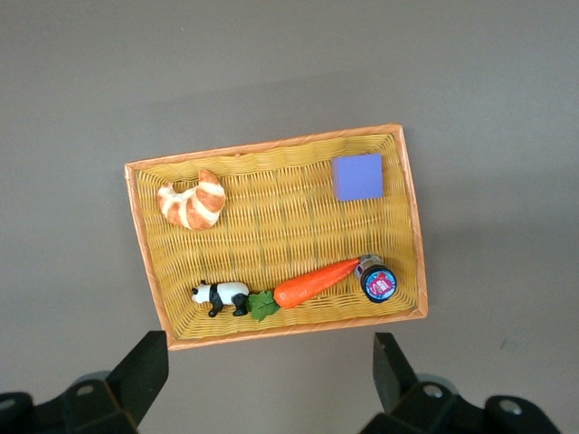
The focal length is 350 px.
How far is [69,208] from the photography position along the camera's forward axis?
0.559m

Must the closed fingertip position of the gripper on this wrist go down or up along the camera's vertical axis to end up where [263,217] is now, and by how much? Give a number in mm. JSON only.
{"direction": "up", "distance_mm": 68}

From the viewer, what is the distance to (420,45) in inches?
20.59

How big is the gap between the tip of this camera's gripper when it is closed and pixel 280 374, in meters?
0.469

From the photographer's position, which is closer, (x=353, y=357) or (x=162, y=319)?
(x=162, y=319)

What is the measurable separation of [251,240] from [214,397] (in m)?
0.281

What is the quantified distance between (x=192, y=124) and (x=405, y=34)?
1.149 feet

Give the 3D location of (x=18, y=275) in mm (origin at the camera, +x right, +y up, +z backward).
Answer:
(-451, -90, -572)

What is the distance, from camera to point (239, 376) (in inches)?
23.26

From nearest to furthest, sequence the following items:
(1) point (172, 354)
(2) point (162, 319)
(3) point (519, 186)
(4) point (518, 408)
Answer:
1. (4) point (518, 408)
2. (2) point (162, 319)
3. (3) point (519, 186)
4. (1) point (172, 354)

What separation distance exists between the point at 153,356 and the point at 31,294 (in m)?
0.585

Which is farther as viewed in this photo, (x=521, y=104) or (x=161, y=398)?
(x=161, y=398)

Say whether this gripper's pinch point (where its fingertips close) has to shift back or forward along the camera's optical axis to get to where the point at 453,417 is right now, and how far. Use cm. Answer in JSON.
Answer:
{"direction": "back", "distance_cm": 6.8}

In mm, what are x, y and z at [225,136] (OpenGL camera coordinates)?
(-103, 130, -543)

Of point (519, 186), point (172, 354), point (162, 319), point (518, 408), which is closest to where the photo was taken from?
point (518, 408)

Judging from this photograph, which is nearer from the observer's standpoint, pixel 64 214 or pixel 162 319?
pixel 162 319

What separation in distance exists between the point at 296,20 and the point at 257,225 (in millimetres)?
315

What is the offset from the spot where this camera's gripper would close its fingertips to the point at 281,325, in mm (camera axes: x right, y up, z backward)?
(-5, -94, -356)

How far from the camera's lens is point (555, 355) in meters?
0.580

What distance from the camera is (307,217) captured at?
0.552m

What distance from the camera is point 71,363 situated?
1.935 feet

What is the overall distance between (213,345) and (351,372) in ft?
0.777

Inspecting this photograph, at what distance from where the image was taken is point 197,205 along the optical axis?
0.506 m

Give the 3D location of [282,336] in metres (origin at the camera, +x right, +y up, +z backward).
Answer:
(-0.016, -0.193, -0.581)

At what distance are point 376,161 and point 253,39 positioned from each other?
0.263 meters

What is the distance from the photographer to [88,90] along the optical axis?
1.760ft

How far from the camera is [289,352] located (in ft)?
1.918
